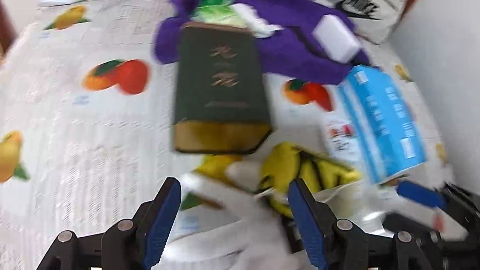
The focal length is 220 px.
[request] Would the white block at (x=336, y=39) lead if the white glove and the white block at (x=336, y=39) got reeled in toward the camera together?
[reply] No
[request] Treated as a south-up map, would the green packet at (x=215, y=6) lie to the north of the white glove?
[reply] No
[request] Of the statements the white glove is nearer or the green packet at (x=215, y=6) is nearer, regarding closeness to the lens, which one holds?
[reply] The white glove is nearer
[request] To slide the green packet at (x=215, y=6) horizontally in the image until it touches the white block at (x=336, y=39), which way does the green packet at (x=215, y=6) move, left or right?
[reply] Right
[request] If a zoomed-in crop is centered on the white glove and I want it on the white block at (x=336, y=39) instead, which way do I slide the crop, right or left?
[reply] Right
